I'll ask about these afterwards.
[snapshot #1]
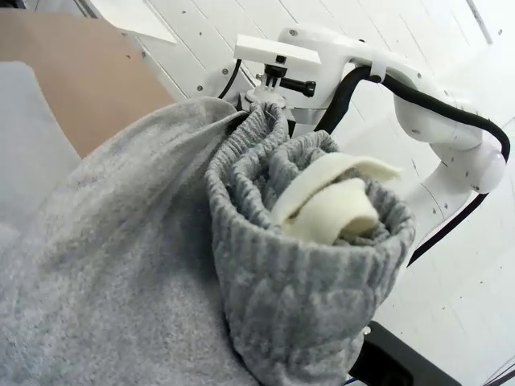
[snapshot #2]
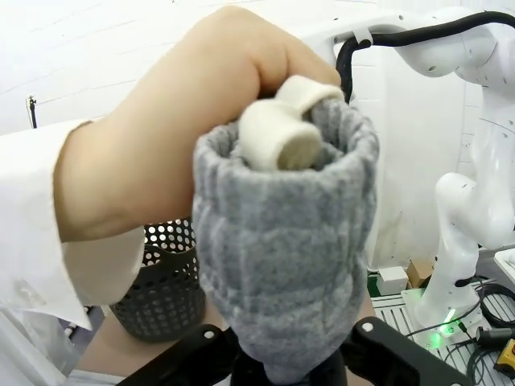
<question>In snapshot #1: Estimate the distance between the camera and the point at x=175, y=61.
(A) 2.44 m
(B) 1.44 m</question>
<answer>(B) 1.44 m</answer>
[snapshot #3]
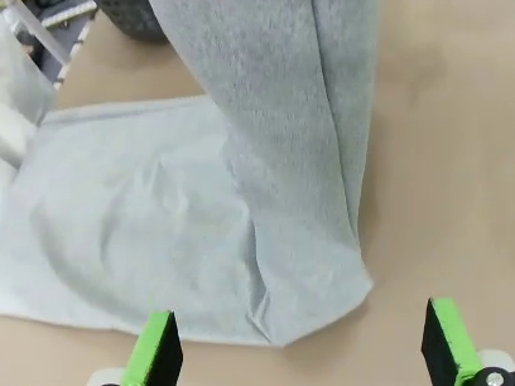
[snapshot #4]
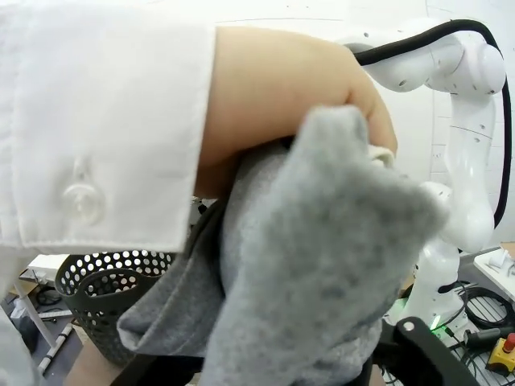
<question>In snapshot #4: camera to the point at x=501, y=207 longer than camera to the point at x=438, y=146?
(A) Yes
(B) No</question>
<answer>(B) No</answer>
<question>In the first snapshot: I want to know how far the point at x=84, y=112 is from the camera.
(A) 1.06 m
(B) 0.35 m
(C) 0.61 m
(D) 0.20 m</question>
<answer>(B) 0.35 m</answer>
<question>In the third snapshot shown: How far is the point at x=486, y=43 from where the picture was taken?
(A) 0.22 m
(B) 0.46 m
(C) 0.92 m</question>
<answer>(B) 0.46 m</answer>
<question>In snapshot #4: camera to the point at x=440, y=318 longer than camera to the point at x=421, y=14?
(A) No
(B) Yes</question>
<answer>(A) No</answer>
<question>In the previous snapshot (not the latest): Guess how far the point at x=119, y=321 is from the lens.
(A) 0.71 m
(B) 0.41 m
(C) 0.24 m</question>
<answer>(B) 0.41 m</answer>
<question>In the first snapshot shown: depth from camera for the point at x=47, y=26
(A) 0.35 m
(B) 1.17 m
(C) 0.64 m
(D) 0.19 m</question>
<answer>(A) 0.35 m</answer>
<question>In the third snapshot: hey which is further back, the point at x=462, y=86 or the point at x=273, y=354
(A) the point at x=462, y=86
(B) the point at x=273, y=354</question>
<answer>(A) the point at x=462, y=86</answer>
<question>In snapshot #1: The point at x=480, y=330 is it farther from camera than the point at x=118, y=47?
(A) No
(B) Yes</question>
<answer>(B) Yes</answer>
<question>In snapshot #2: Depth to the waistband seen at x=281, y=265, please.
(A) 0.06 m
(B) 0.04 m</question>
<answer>(A) 0.06 m</answer>
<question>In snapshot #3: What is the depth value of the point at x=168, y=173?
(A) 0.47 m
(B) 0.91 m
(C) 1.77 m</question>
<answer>(A) 0.47 m</answer>
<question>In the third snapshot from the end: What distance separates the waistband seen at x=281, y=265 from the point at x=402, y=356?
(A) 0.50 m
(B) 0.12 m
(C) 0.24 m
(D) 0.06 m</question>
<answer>(D) 0.06 m</answer>
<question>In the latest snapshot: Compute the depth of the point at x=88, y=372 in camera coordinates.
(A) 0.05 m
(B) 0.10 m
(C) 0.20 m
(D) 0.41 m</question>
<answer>(D) 0.41 m</answer>
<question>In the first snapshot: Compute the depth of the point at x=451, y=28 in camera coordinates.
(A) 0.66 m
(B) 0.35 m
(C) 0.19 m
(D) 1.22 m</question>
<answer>(D) 1.22 m</answer>
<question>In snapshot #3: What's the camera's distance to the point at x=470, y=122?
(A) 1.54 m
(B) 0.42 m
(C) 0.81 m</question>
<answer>(B) 0.42 m</answer>
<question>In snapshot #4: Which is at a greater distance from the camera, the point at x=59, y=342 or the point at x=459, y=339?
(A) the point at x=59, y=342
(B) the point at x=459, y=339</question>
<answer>(A) the point at x=59, y=342</answer>
